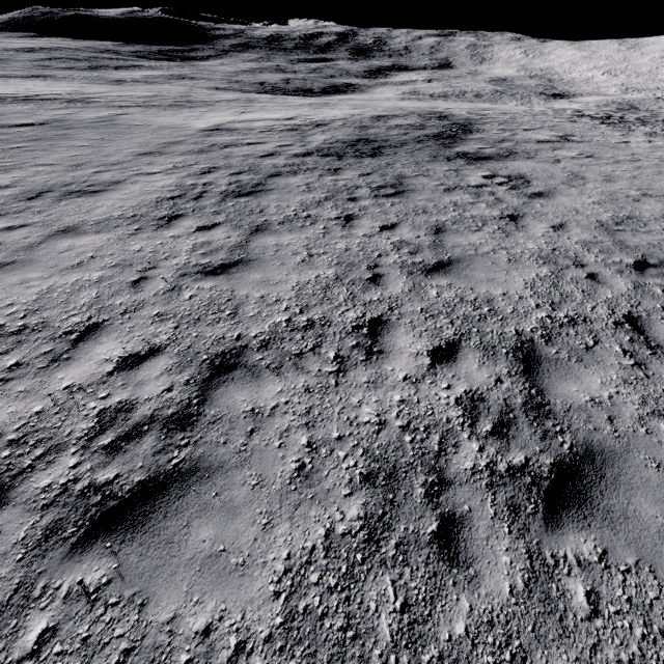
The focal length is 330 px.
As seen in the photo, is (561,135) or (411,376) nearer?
(411,376)

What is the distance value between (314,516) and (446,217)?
7522 millimetres

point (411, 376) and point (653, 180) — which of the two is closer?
point (411, 376)

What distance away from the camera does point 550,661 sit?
237cm

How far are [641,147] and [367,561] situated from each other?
71.7ft

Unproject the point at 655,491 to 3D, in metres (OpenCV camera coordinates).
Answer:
(3.18, 1.57, 3.26)

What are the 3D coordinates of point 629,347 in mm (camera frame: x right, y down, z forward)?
(4309, 218, 4812)

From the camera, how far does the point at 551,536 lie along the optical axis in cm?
294

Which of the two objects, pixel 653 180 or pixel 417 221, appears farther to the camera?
pixel 653 180

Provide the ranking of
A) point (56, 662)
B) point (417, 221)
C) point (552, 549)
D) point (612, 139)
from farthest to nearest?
point (612, 139) → point (417, 221) → point (552, 549) → point (56, 662)

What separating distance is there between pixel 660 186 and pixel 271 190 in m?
12.4

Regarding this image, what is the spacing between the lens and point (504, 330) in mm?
5004

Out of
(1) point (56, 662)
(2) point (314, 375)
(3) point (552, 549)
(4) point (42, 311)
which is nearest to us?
(1) point (56, 662)

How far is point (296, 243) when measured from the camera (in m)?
6.95

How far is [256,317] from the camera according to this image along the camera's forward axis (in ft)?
16.6

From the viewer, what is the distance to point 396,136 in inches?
618

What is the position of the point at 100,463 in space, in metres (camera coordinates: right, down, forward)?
(-2.31, 1.30, 3.30)

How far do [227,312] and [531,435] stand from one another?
4339mm

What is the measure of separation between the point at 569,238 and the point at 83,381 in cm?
948

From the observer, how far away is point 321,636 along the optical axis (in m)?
2.42

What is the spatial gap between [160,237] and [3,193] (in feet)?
18.0

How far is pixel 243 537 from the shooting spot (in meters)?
2.86

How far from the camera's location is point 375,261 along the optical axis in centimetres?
643
